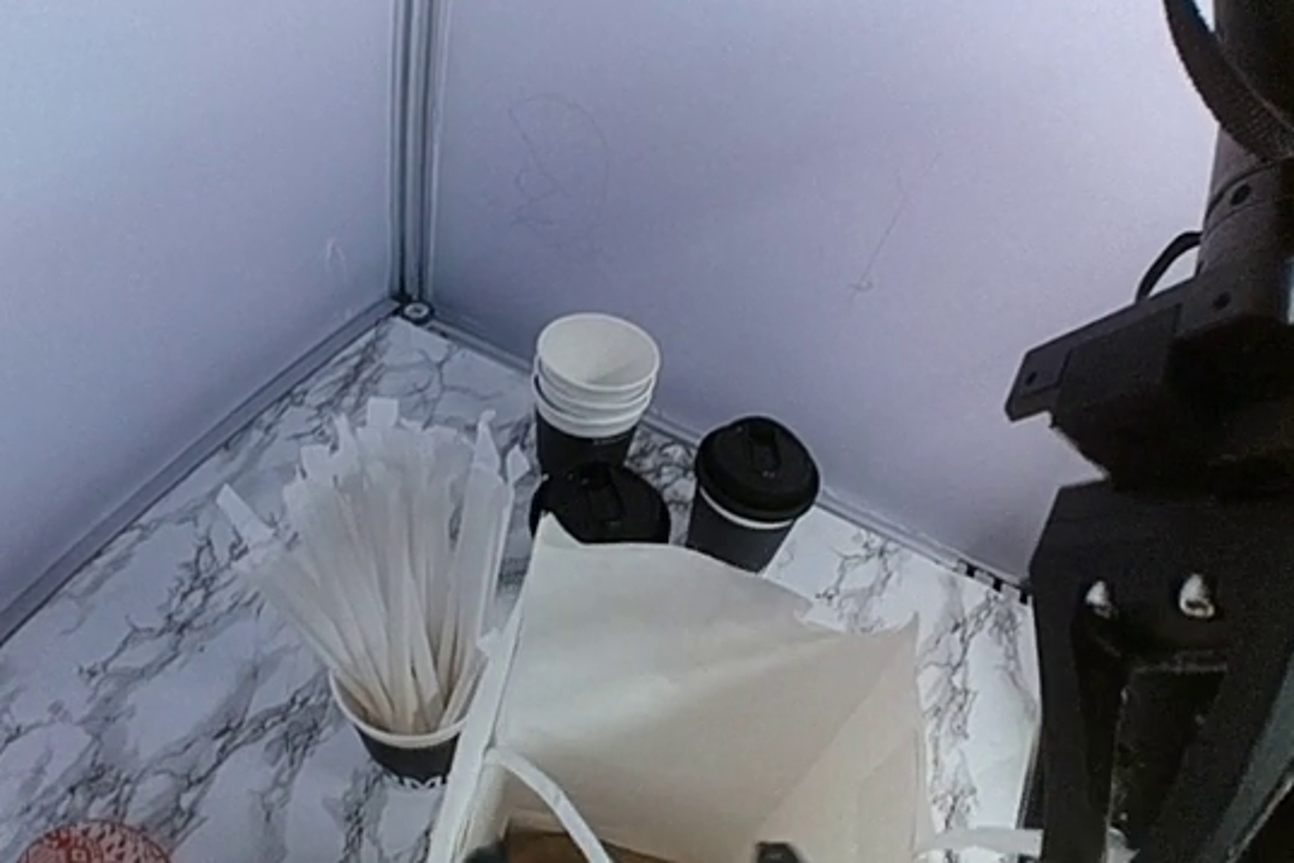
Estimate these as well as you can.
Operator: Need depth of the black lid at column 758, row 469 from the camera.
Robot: It's about 0.55 metres away.
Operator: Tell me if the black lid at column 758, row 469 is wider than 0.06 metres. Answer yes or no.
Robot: Yes
